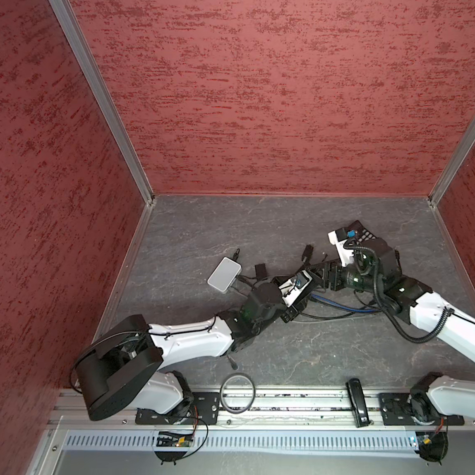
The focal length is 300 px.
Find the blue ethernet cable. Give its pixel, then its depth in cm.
(323, 299), 94.7 cm
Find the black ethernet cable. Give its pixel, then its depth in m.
(241, 277), 0.980 m
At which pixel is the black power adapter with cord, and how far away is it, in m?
(260, 269), 1.007 m
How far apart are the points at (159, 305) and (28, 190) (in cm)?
46.2
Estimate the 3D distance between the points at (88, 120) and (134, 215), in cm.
39.7
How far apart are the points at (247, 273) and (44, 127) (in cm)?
66.8
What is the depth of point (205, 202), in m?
1.221
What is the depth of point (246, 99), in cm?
94.4
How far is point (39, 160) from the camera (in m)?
0.706
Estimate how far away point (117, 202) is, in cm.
104.9
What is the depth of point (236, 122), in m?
1.009
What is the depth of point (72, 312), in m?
0.815
